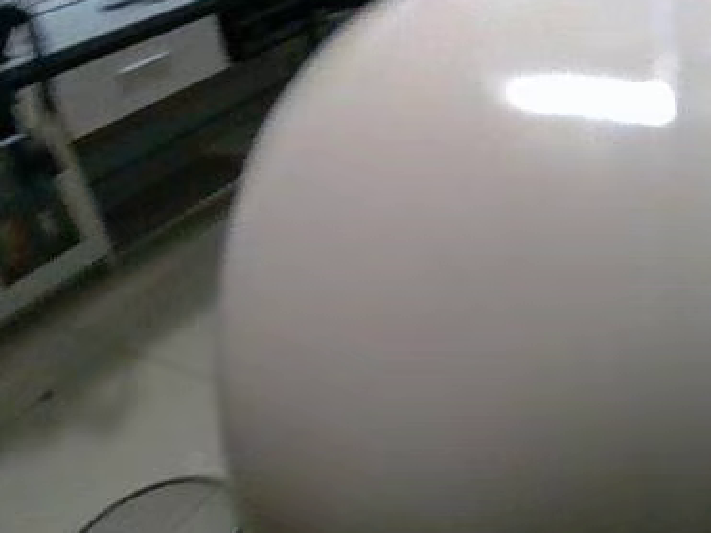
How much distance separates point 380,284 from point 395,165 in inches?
0.43

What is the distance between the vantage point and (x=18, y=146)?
0.901 m

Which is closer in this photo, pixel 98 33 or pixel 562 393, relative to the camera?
pixel 562 393

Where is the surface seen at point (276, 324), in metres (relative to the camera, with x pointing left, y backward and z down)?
(0.008, -0.075, 0.006)

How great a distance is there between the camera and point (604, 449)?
60 mm

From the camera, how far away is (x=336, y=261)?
71mm

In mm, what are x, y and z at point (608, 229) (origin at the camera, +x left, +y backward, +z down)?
(-20, -61, -3)

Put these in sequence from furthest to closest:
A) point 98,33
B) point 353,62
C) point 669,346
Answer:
point 98,33 → point 353,62 → point 669,346

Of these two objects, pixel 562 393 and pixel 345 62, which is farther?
pixel 345 62

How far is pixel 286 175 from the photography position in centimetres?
8.0

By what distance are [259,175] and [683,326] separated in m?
0.048

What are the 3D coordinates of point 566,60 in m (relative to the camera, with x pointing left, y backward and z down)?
(-0.019, -0.070, -0.018)

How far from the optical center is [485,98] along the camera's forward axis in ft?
0.227

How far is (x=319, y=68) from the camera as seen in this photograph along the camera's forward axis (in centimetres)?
8.9

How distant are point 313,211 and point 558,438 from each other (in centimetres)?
3.1

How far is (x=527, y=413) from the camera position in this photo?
61 millimetres

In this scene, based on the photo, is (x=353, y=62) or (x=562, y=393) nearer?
(x=562, y=393)

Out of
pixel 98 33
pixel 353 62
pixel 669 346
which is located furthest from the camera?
pixel 98 33

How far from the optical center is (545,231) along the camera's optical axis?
0.063 m

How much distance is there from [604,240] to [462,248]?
0.011 metres

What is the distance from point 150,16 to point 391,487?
1111 mm

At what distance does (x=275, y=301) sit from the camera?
7.6 cm
